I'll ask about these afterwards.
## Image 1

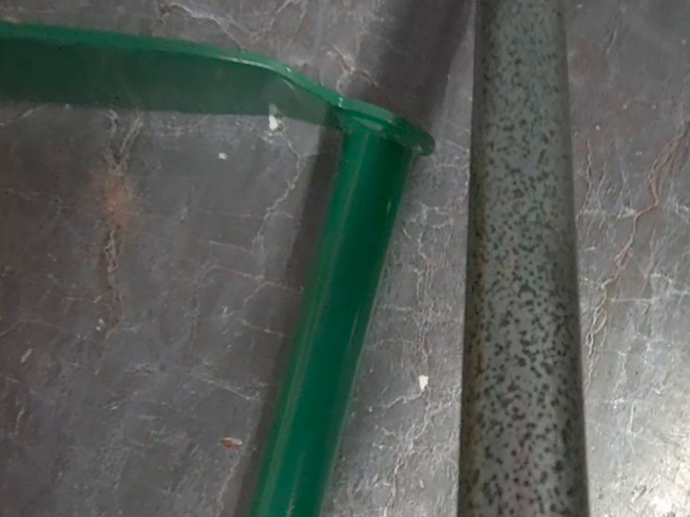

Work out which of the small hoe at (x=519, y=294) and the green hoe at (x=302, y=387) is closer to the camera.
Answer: That's the small hoe.
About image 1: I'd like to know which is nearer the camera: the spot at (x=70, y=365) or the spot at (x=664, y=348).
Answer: It's the spot at (x=664, y=348).
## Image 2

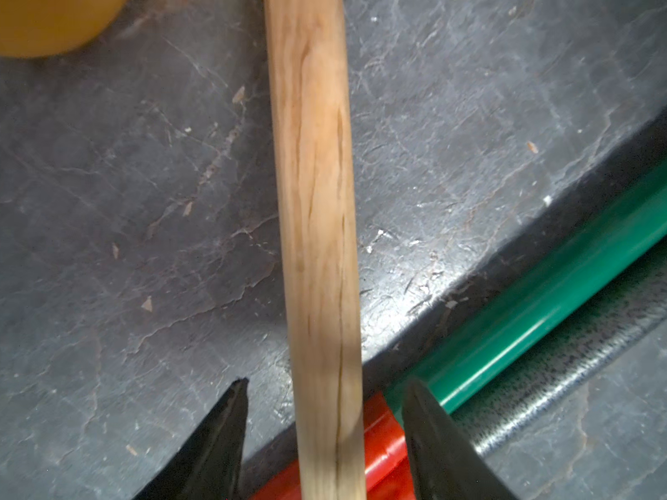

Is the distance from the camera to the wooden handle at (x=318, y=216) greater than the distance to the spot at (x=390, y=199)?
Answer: No.
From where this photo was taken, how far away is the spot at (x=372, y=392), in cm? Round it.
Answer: Depth: 14 cm.
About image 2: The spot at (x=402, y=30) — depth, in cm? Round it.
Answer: Estimated at 11 cm.
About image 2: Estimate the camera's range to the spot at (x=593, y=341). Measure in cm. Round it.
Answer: 12 cm from the camera.
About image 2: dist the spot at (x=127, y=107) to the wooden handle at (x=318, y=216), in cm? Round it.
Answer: The distance is about 9 cm.
